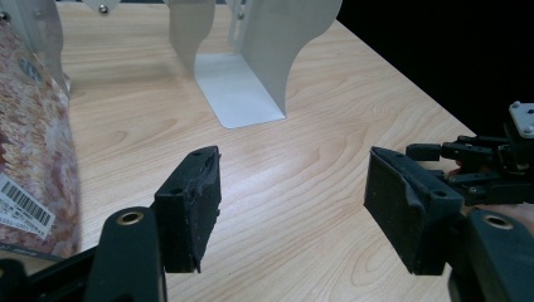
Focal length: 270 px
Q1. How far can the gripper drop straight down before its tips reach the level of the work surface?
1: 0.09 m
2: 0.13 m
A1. 2

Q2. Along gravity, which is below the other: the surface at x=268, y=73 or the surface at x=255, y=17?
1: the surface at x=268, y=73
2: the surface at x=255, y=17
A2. 1

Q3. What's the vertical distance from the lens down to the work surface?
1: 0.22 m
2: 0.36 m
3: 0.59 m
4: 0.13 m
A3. 1

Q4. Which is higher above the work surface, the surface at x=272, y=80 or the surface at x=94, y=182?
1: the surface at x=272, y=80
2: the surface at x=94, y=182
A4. 1

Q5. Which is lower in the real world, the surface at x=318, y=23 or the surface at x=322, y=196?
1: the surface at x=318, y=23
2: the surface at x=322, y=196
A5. 2

